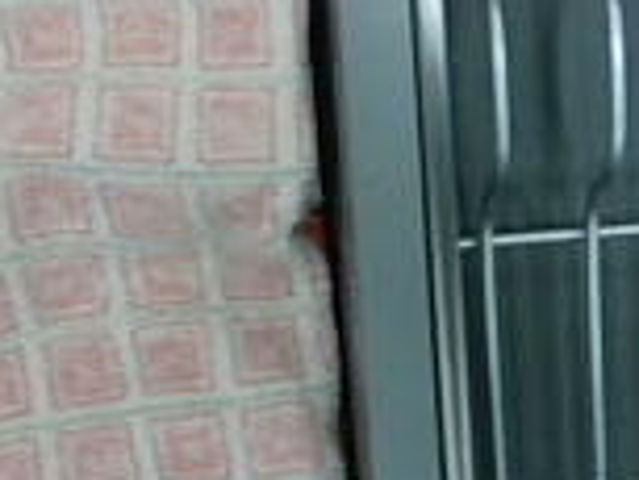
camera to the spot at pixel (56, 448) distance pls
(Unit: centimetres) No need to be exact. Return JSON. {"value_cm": 32}
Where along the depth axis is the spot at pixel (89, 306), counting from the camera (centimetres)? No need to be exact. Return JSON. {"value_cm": 32}
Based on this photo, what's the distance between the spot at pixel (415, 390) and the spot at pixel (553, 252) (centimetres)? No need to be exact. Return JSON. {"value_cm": 10}
